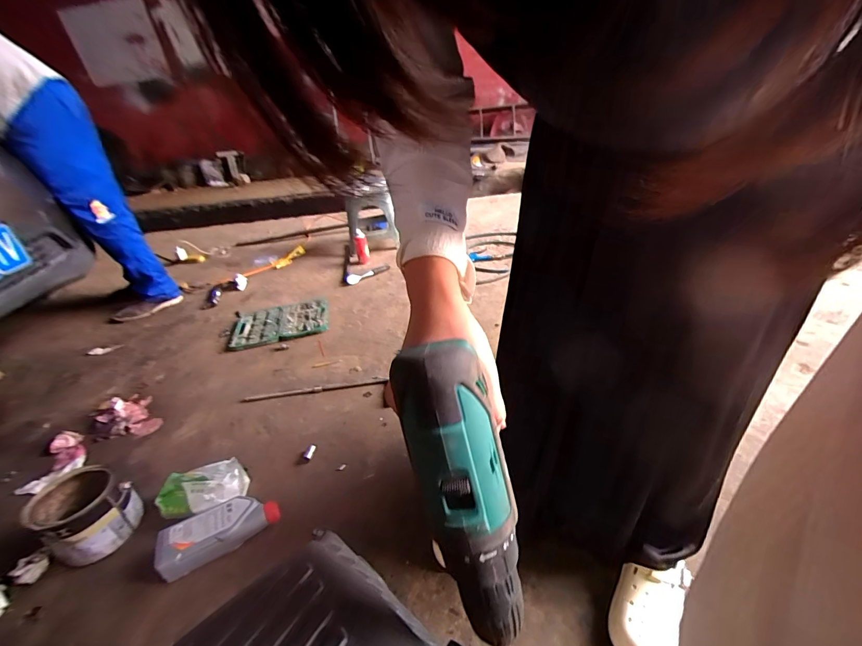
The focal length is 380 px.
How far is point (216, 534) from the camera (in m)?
0.808
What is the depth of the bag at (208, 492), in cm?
91.1
